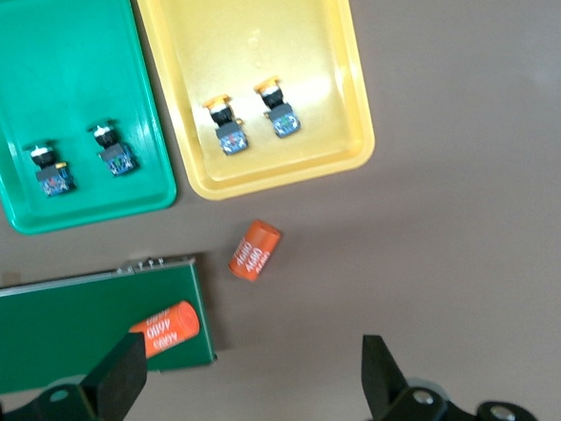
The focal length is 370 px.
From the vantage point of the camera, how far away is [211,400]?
2.014ft

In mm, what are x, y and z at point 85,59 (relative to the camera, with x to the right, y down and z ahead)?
(-274, -211, 514)

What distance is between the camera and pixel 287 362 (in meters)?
0.600

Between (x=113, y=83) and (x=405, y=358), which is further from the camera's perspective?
(x=405, y=358)

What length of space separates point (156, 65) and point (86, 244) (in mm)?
290

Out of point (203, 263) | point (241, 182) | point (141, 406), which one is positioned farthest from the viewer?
point (141, 406)

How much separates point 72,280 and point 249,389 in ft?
1.065

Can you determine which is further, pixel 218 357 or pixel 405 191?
pixel 218 357

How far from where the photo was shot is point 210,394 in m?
0.612

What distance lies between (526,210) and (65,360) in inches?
27.99

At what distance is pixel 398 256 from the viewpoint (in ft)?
1.854

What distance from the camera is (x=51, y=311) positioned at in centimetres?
51.2

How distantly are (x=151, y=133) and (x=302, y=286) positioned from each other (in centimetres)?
32.3

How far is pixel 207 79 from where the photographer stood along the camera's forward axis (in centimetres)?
51.8

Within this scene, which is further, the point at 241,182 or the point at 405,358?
the point at 405,358

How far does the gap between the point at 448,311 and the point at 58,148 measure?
64.5 cm

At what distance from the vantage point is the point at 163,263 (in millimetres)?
516

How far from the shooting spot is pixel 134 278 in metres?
0.505

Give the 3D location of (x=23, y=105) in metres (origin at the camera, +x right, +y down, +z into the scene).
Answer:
(-0.370, -0.151, 0.527)

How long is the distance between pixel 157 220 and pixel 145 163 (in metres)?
0.086

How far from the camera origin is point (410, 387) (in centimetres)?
11.4

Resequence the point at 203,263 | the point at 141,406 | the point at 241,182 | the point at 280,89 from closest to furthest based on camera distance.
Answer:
the point at 280,89, the point at 241,182, the point at 203,263, the point at 141,406

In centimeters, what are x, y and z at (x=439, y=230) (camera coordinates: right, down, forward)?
(24.1, 3.0, 55.7)
